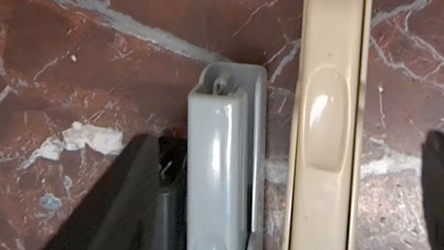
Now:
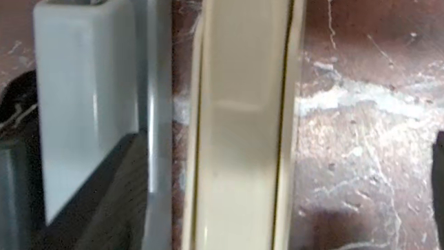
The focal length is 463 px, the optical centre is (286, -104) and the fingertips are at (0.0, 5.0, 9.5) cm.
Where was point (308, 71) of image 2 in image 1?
[365, 144]
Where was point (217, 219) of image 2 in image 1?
out of view
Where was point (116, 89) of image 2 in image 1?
[238, 157]
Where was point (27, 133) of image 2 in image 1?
[176, 185]
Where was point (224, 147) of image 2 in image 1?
[312, 200]
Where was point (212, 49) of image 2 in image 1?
[306, 130]
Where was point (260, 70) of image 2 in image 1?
[339, 147]
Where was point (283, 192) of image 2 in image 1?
[352, 234]
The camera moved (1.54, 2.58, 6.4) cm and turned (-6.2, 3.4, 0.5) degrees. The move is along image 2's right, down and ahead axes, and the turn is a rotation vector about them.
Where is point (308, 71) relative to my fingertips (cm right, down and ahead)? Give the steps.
In image 1: (365, 144)
Lens distortion: small
With the camera's turn undone = (365, 144) rotated by (6.2, -3.4, -0.5) degrees = (336, 81)
Parallax in x = 336 − 308 = 28 px
Pixels from centre = 336 − 286 = 50 px
Depth = (focal length × move right − pixels from centre × move ahead) ÷ parallax = (463 × 1.54 − 50 × 6.4) ÷ 28 = (713.02 − 320) ÷ 28 = 393.02 ÷ 28 = 14.0 cm
Right of the camera ≈ 0.6 cm
Down from the camera ≈ 4.9 cm
Offset = (right, down, depth) − fingertips = (0.6, 4.9, 14.0) − (0.0, 5.0, 9.5) = (0.6, -0.1, 4.5) cm
Between the fingers? no
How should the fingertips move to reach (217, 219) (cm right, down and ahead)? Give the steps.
In image 1: out of view, so can't triangulate
Estimated depth ≈ 11.7 cm
Right of the camera ≈ -1.7 cm
Down from the camera ≈ 7.6 cm
Offset = (right, down, depth) − fingertips = (-1.7, 7.6, 11.7) − (0.0, 5.0, 9.5) = (-1.7, 2.6, 2.2) cm
Between the fingers? no
